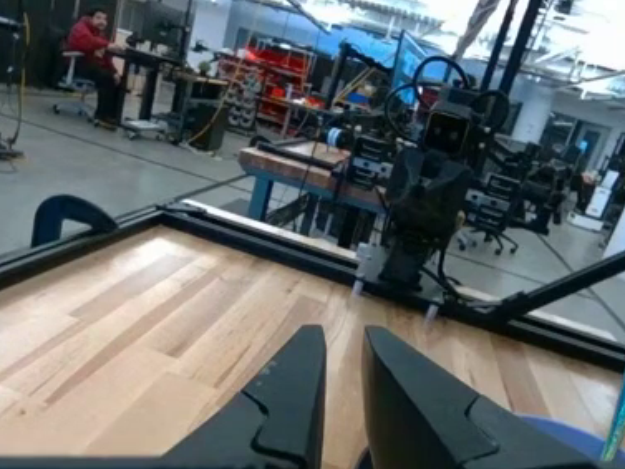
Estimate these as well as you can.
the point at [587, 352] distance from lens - 73.8 cm.
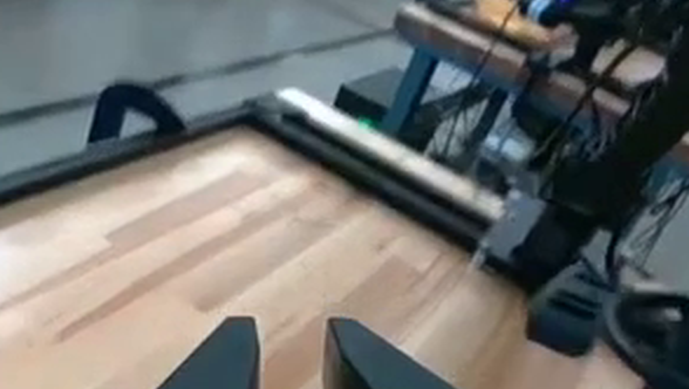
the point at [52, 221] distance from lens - 60.2 cm.
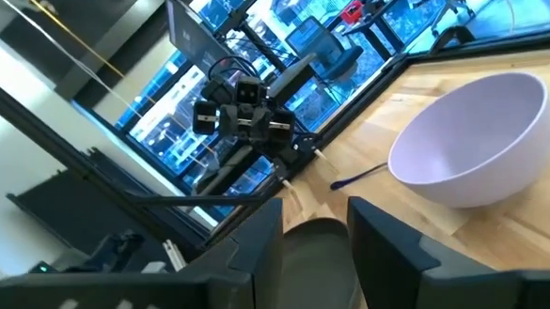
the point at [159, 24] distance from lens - 359.3 cm.
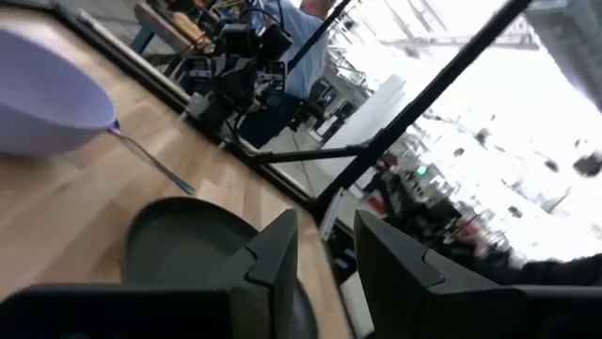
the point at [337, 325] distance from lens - 49.5 cm.
